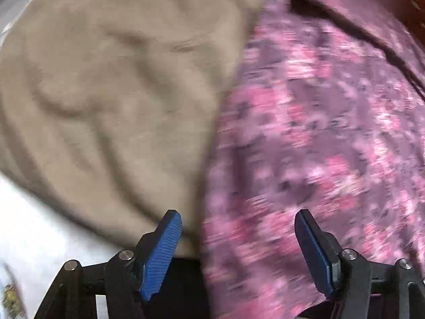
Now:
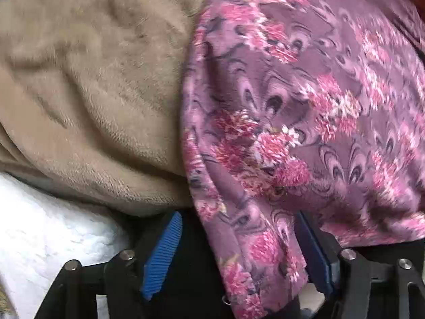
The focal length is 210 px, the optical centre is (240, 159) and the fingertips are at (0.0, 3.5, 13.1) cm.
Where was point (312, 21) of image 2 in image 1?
[332, 98]
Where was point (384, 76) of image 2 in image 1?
[392, 147]
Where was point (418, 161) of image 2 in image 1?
[412, 225]
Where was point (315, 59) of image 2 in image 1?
[328, 141]
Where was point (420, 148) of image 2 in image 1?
[416, 212]
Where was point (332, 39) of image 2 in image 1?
[347, 116]
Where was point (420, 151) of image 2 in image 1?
[415, 215]
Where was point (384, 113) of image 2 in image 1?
[385, 186]
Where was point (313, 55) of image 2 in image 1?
[327, 136]
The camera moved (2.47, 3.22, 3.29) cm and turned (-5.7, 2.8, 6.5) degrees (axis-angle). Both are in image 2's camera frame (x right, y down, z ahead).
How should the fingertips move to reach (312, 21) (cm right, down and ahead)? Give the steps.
In image 1: (332, 98)
Lens distortion: too large to triangulate
Depth by eye: about 15.0 cm
Right of the camera: about 6.5 cm
Down from the camera: about -12.3 cm
Offset = (right, down, depth) - fingertips = (6.5, -12.3, 15.0) - (0.0, 3.5, 13.1) = (6.5, -15.8, 1.9) cm
If I closed now, would that point be between the fingertips? no
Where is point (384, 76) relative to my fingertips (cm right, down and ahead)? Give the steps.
In image 1: (392, 147)
Lens distortion: too large to triangulate
Depth by eye: about 18.1 cm
Right of the camera: about 16.1 cm
Down from the camera: about -9.3 cm
Offset = (right, down, depth) - fingertips = (16.1, -9.3, 18.1) - (0.0, 3.5, 13.1) = (16.1, -12.8, 5.0) cm
If I closed now, would that point be between the fingertips? no
